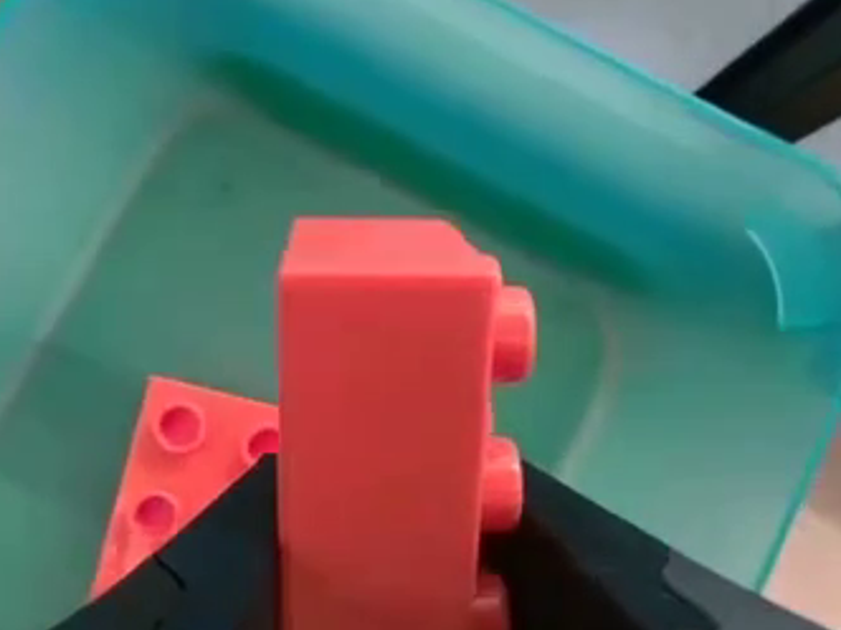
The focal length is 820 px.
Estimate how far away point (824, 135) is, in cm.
20.2
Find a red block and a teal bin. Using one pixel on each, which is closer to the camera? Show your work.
Red block: pixel (404, 320), depth ≈ 7.3 cm
Teal bin: pixel (239, 74), depth ≈ 17.0 cm
Compare the depths: 7.3 < 17.0
Answer: red block
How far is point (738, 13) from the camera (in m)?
1.02
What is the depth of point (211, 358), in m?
0.17
